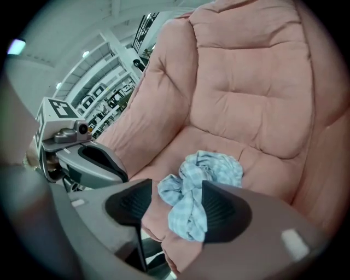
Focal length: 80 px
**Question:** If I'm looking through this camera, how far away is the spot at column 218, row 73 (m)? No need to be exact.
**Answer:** 0.19

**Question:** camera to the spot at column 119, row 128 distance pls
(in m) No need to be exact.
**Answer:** 0.21

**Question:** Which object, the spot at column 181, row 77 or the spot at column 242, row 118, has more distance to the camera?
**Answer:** spot at column 181, row 77

